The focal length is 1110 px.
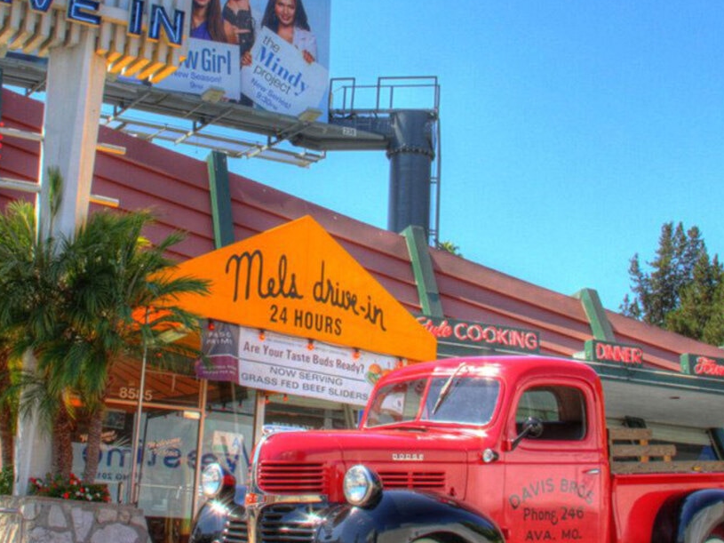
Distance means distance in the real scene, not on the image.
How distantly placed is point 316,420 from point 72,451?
5.01 metres

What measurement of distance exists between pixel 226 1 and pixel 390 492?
973 inches

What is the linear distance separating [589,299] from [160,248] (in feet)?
42.2

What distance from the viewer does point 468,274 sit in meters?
21.4

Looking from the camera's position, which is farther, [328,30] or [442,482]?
[328,30]

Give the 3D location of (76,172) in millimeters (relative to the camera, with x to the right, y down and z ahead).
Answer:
(-3235, -1116, 12401)

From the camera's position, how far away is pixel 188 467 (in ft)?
48.0

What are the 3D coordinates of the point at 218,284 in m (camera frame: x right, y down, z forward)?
(-1.58, 0.15, 12.23)

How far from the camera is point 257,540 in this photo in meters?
7.36

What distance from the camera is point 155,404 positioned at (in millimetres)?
14444

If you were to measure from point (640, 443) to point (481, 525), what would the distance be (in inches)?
115

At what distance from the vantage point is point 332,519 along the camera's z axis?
7.00 m

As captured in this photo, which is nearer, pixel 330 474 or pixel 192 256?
pixel 330 474

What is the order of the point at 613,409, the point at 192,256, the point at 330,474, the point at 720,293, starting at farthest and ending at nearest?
1. the point at 720,293
2. the point at 613,409
3. the point at 192,256
4. the point at 330,474

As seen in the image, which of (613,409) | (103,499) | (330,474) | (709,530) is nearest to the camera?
(330,474)

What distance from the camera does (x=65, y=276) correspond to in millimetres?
10886

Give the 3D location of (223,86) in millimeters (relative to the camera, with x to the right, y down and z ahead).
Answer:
(-3735, -4979, 29596)

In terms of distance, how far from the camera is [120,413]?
1465cm

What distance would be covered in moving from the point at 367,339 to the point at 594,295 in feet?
32.7

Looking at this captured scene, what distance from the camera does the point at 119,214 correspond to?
44.9ft

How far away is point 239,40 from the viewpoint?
98.5 feet

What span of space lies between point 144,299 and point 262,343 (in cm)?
204

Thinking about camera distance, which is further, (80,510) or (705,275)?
(705,275)
